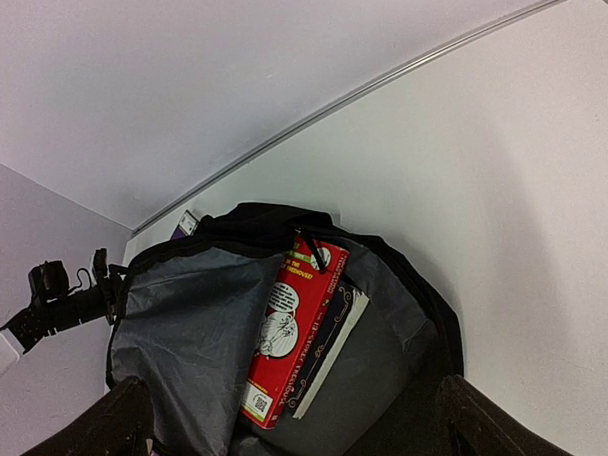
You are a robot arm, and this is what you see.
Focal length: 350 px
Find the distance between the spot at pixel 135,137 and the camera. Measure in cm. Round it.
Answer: Roughly 60cm from the viewpoint.
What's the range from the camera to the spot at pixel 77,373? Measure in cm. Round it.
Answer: Roughly 63cm.
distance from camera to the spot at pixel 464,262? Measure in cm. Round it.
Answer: The spot at pixel 464,262 sits about 30cm away.
